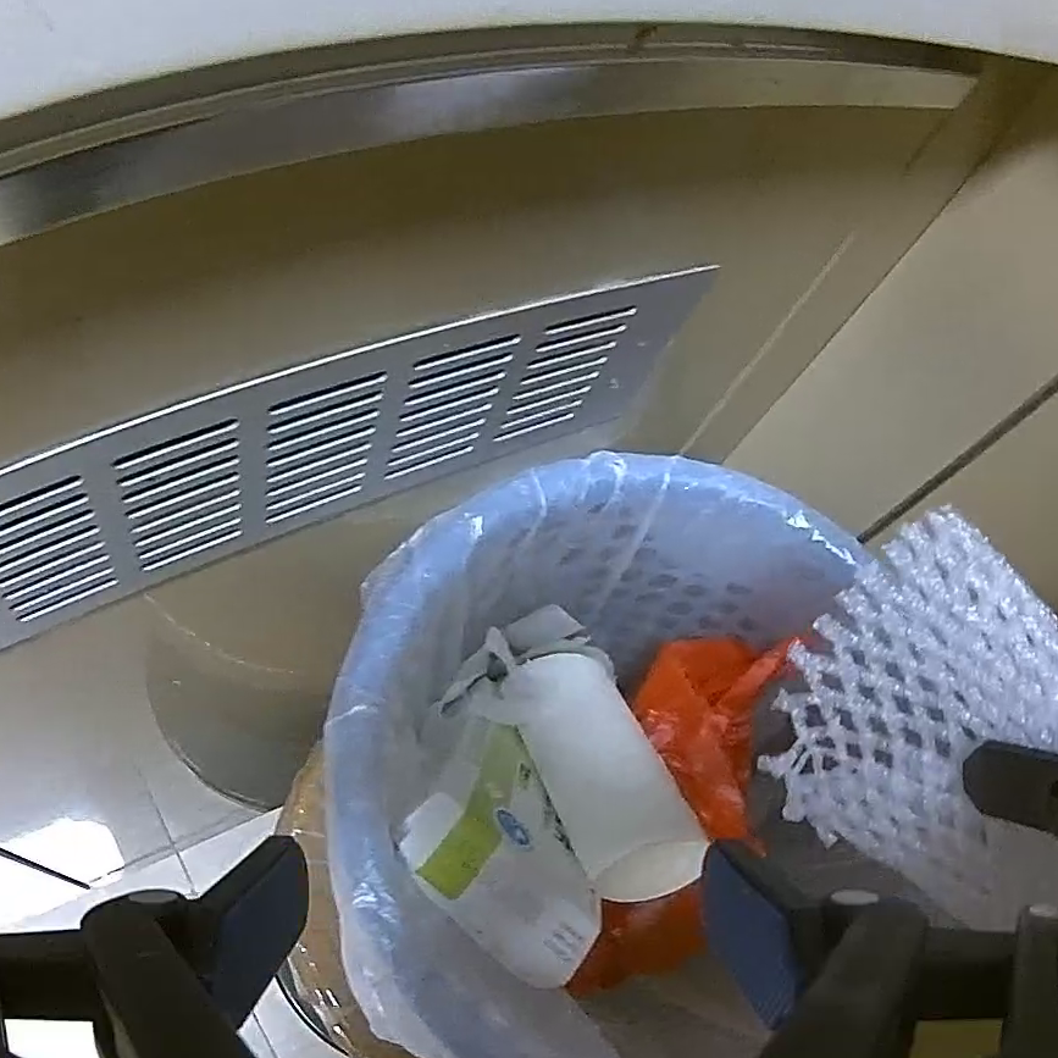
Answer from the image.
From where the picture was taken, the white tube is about 31.4 cm away.
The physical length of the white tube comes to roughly 10.6 cm.
